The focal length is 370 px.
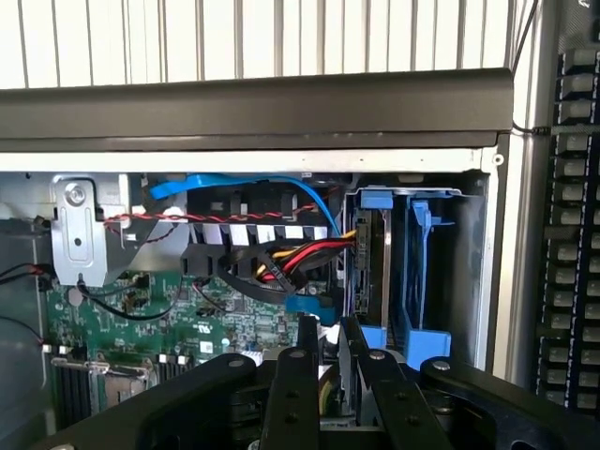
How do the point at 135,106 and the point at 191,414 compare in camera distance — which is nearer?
the point at 191,414

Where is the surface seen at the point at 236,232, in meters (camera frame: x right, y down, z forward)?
(-0.046, 0.002, 0.271)

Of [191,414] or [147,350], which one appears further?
[147,350]

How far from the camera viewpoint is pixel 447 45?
32.8 centimetres

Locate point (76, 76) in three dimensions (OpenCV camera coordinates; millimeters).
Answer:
(-238, -163, 390)

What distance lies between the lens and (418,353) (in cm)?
20.0

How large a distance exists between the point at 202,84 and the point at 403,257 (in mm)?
155

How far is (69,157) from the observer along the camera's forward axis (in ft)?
0.682

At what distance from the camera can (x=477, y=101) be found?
0.546ft

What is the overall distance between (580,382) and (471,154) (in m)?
0.260

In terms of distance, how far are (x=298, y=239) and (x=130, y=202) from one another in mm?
110

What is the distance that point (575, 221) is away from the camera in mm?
287

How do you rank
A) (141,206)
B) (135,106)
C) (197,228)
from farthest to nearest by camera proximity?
(197,228) → (141,206) → (135,106)

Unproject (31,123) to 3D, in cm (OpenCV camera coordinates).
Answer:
(-15.3, -6.0, 20.8)

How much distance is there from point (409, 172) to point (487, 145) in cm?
3.6

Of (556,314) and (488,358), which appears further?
(556,314)

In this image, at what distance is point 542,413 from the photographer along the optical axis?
0.259ft

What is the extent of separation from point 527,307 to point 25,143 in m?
0.405

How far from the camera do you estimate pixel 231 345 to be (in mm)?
371

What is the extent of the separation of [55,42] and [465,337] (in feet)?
1.557

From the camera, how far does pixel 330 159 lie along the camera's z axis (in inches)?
7.12

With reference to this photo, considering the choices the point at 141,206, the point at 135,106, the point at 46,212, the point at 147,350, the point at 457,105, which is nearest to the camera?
the point at 457,105

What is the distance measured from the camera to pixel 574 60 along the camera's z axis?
0.904 ft
